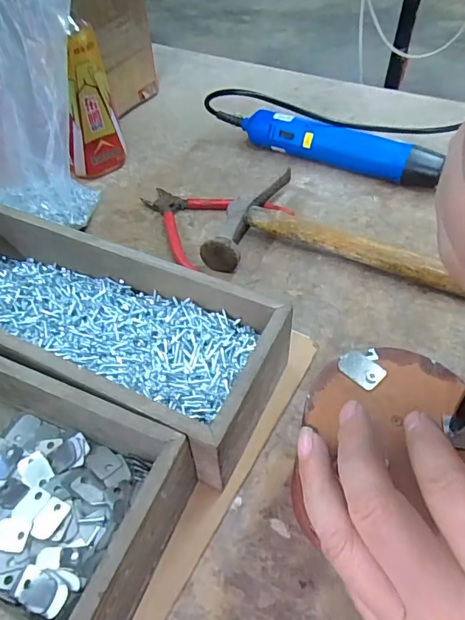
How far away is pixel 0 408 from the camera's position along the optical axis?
29.6 centimetres

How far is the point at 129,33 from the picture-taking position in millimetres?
532

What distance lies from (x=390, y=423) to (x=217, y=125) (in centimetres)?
45.8

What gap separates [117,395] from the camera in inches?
9.35

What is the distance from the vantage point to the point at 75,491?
0.827 feet

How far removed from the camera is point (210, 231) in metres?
0.434

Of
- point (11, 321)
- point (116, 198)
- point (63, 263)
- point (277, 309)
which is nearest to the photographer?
point (277, 309)

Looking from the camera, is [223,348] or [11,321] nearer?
[223,348]

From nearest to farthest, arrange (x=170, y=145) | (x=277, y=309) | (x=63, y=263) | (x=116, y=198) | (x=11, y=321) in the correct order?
(x=277, y=309) < (x=11, y=321) < (x=63, y=263) < (x=116, y=198) < (x=170, y=145)

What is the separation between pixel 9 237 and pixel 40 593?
261mm

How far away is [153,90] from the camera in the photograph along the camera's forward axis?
24.15 inches

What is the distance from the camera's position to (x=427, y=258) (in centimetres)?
36.8

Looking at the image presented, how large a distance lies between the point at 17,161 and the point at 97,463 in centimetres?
27.1

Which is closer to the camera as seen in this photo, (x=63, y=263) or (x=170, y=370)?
(x=170, y=370)

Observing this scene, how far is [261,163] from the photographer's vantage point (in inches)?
20.09

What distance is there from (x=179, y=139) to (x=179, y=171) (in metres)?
0.070

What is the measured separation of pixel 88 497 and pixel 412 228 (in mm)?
356

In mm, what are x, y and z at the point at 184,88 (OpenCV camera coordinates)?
(-71, -325, 653)

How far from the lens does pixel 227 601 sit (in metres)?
0.241

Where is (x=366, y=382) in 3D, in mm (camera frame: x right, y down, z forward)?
(62, 34, 211)

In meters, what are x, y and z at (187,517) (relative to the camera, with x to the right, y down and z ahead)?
(-0.026, 0.117, 0.255)

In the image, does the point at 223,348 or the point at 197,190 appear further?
the point at 197,190

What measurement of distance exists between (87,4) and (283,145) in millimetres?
261
